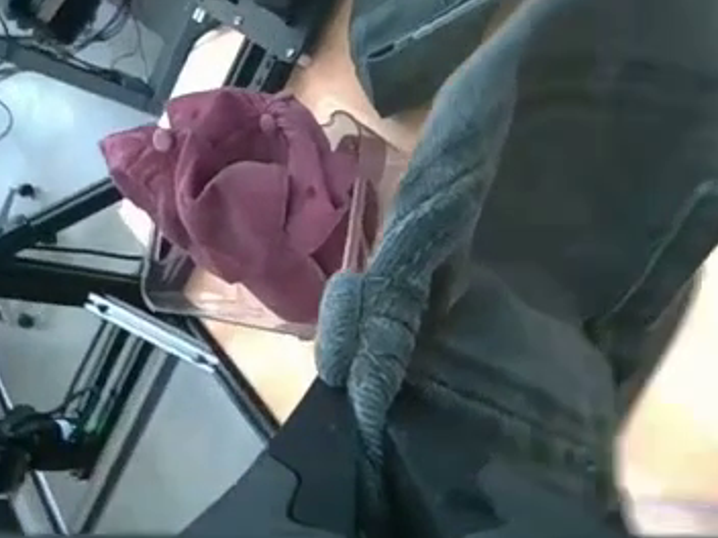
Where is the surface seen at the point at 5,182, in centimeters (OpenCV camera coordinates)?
(-151.2, -37.2, 269.8)

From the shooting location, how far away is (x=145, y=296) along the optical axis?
717 mm

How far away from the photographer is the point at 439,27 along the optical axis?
54.5 cm

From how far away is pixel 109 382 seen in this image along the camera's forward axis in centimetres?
81.4

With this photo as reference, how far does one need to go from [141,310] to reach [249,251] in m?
0.29

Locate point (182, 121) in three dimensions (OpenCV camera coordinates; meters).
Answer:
(-0.136, -0.113, 0.501)

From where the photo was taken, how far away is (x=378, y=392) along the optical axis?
3.61 inches

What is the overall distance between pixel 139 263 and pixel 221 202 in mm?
349

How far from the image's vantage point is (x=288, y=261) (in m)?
0.48

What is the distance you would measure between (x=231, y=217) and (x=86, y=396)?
51.5 centimetres

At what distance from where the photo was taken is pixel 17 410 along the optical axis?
775 millimetres

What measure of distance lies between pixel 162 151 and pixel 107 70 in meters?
1.82

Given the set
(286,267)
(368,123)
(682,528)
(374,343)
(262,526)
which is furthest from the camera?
(368,123)

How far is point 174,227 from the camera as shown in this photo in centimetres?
49.1

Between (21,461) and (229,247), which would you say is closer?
(229,247)

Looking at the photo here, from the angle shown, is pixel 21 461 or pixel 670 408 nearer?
pixel 670 408

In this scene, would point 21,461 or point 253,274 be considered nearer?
point 253,274

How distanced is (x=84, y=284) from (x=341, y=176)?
1.217ft

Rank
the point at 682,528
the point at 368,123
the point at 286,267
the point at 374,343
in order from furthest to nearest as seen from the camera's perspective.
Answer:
the point at 368,123 → the point at 286,267 → the point at 682,528 → the point at 374,343

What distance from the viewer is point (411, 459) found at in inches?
3.00

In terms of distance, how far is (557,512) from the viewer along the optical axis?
0.206 feet

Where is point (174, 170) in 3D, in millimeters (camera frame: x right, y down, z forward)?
(-130, -69, 457)

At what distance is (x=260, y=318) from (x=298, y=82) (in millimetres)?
249
